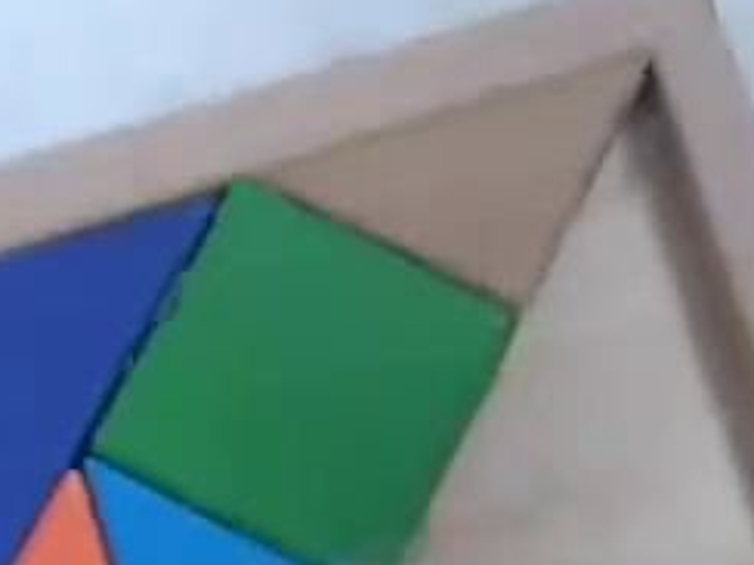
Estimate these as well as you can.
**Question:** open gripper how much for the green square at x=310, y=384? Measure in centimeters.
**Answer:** 3.1 centimeters

